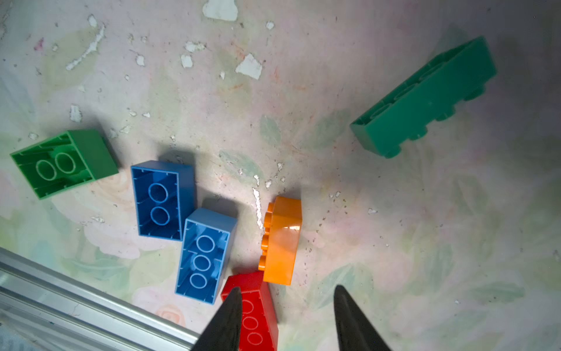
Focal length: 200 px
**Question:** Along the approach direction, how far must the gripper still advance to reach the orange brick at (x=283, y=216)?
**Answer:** 3.8 centimetres

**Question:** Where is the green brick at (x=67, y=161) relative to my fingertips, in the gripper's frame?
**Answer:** Left by 14.8 centimetres, up by 4.0 centimetres and forward by 6.2 centimetres

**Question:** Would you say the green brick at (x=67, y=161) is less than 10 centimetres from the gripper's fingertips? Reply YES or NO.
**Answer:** NO

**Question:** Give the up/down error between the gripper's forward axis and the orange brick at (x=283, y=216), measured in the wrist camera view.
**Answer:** Up by 1.5 centimetres

